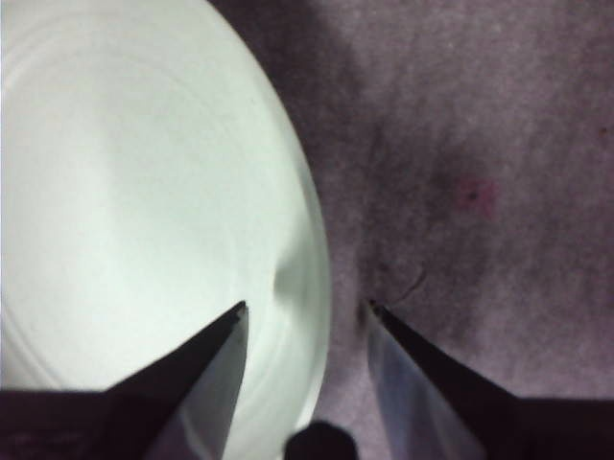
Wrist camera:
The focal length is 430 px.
Question: Note to self: check how much farther the green plate at pixel <135, 191> is from the camera than pixel <246, 333>.
(A) 36 mm (B) 24 mm
Answer: A

Question: Note to self: check how much farther pixel <40, 159> is from the camera than pixel <254, 265>.
(A) 25 mm (B) 53 mm (C) 6 mm (D) 12 mm
Answer: A

Question: Note to self: check how much farther pixel <116, 321> is from the camera than pixel <415, 393>.
(A) 32 mm (B) 20 mm (C) 50 mm (D) 80 mm
Answer: D

Question: Note to self: check how much farther pixel <84, 270> is from the camera than pixel <356, 407>.
(A) 11 mm (B) 31 mm (C) 7 mm (D) 18 mm
Answer: B

Question: Pixel <356, 407> is how far from pixel <415, 393>?
(A) 28 mm (B) 116 mm (C) 237 mm (D) 56 mm
Answer: D

